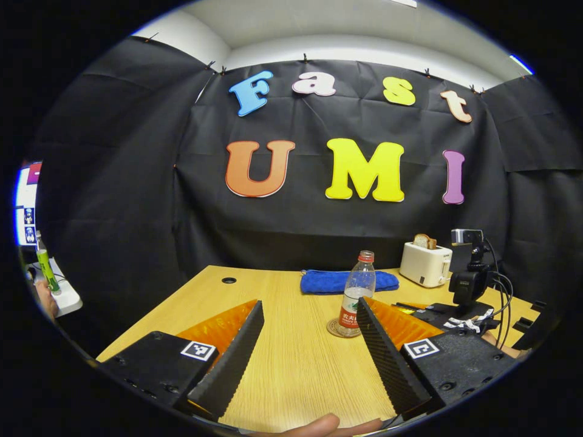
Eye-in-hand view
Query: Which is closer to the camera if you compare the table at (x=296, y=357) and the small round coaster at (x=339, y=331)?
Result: table
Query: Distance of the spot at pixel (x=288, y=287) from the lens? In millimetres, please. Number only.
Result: 584
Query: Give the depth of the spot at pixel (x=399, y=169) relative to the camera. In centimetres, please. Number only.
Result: 71
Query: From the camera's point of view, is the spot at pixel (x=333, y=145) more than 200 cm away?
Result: No.
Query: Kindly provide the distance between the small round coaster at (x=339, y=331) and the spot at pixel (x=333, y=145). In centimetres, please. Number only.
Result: 75
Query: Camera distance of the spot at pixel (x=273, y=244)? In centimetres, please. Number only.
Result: 76
